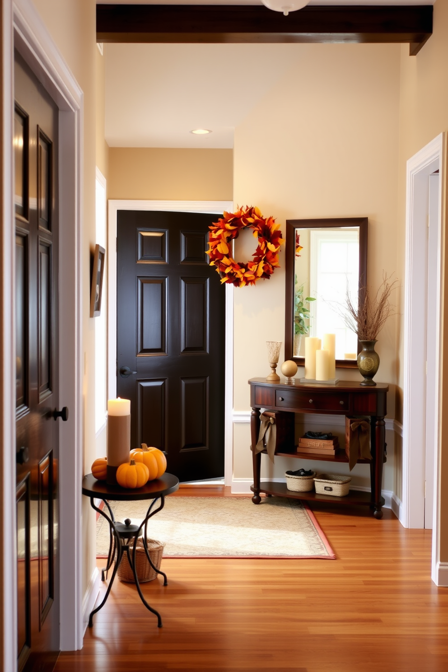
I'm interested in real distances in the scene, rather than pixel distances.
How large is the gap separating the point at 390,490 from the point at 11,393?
3.50 m

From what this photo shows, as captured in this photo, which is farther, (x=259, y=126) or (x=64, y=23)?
(x=259, y=126)

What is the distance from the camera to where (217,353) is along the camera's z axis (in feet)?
17.5

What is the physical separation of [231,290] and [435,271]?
5.47ft

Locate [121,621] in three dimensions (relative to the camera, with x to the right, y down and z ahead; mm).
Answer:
(-442, 1232, 2754)

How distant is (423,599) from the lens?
300 centimetres

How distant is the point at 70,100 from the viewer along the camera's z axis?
7.73ft

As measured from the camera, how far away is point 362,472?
15.1 ft

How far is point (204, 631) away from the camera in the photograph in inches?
105

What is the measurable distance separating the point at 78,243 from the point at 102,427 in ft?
7.58

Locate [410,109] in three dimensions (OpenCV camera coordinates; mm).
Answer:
(1192, -1449, 4078)

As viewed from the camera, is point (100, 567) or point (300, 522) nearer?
point (100, 567)

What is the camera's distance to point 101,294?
3027 mm

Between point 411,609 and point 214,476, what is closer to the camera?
point 411,609

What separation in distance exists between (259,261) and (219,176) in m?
1.11

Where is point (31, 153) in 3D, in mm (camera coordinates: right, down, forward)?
(-608, -578, 2016)

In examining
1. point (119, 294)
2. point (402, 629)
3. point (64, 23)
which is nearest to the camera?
point (64, 23)

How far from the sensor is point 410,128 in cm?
409

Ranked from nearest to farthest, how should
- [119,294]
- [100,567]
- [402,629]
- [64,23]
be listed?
1. [64,23]
2. [402,629]
3. [100,567]
4. [119,294]

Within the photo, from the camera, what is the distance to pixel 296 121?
179 inches

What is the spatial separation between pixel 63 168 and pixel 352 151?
264cm

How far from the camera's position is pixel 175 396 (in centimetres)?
520

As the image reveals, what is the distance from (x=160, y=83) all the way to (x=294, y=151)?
105 centimetres
